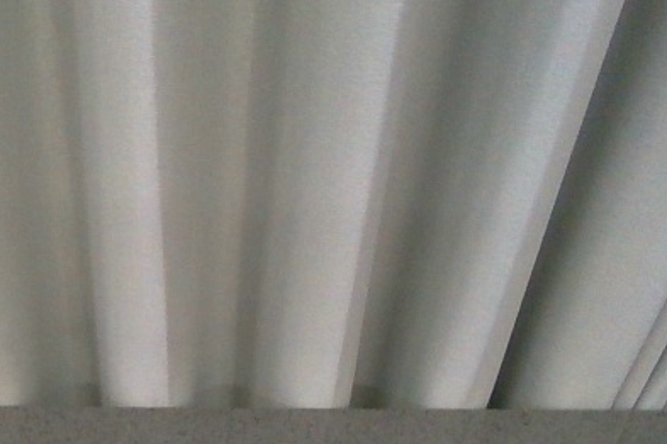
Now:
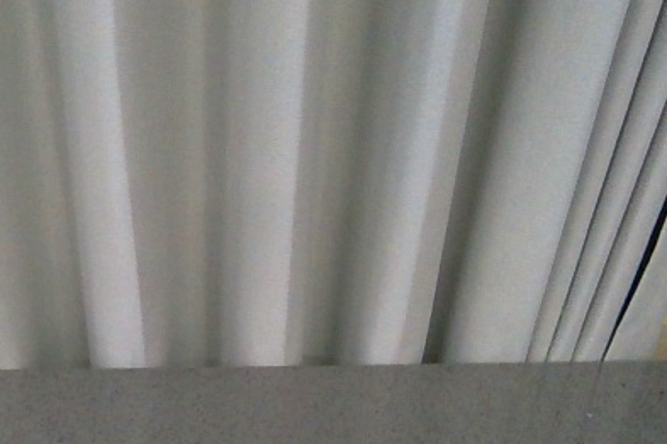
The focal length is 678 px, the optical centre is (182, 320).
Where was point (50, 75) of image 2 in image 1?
[62, 56]
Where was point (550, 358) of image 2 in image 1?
[641, 406]
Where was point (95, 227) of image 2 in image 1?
[114, 245]
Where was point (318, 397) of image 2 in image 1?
out of view
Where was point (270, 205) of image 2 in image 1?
[331, 225]
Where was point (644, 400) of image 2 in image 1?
out of view
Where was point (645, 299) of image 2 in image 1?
out of view
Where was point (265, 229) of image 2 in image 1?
[322, 253]
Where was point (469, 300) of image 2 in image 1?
[551, 337]
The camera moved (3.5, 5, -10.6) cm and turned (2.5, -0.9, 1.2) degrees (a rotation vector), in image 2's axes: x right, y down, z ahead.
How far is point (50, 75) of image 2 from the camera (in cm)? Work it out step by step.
Same point in image 1: (62, 56)
Lens distortion: small
With the camera's turn undone = (62, 56) rotated by (-2.5, 0.9, -1.2) degrees = (70, 93)
Shift in x = 70 − 50 = 20 px
Pixels from centre = 70 − 182 = -112 px
Depth = (focal length × move right − pixels from centre × move ahead) ÷ shift = (678 × 3.5 − (-112) × (-10.6)) ÷ 20 = (2373 − 1187.2) ÷ 20 = 1185.8 ÷ 20 = 59.3 cm
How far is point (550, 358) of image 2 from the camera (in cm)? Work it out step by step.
Same point in image 1: (641, 406)
Lens distortion: small
With the camera's turn undone = (641, 406) rotated by (-2.5, 0.9, -1.2) degrees = (662, 427)
Shift in x = 662 − 550 = 112 px
Pixels from centre = 662 − 182 = 480 px
Depth = (focal length × move right − pixels from centre × move ahead) ÷ shift = (678 × 3.5 − 480 × (-10.6)) ÷ 112 = (2373 − (-5088)) ÷ 112 = 7461 ÷ 112 = 66.6 cm
